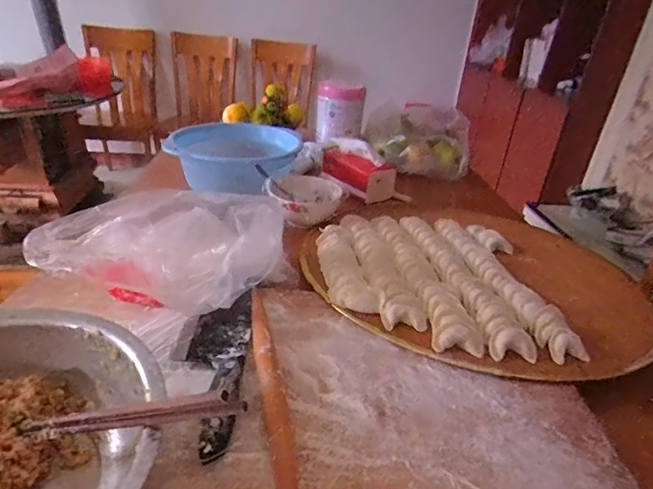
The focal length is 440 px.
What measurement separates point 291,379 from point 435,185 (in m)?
0.72

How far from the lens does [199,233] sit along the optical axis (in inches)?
25.81

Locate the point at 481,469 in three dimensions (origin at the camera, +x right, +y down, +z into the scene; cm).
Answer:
(13.7, 19.9, 38.5)

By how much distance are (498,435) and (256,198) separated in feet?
1.30

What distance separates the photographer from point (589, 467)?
1.291 feet

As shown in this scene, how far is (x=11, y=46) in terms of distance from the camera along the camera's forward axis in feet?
6.51

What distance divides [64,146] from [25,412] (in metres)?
1.98

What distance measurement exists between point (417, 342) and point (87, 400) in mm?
351

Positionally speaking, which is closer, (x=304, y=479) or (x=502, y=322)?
(x=304, y=479)

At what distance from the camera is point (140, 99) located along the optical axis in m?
2.44

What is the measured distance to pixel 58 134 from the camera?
196.6 centimetres

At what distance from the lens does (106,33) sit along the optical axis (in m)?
2.29

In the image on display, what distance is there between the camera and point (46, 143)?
1.91 metres

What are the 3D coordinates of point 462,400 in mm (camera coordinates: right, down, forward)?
(141, 162, 454)

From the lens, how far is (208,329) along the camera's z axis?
51.1 centimetres

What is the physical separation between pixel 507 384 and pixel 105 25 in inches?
101.88

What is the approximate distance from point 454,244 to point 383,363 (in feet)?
1.06

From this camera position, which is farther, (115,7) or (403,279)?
(115,7)

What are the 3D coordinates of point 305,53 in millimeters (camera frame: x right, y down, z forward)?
(-105, -942, 2153)

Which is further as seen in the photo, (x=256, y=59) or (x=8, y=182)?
(x=256, y=59)

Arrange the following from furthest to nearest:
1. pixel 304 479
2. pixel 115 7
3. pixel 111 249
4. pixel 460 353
pixel 115 7 > pixel 111 249 > pixel 460 353 > pixel 304 479

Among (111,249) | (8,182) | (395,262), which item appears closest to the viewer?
(111,249)

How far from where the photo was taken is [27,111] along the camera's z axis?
68.55 inches
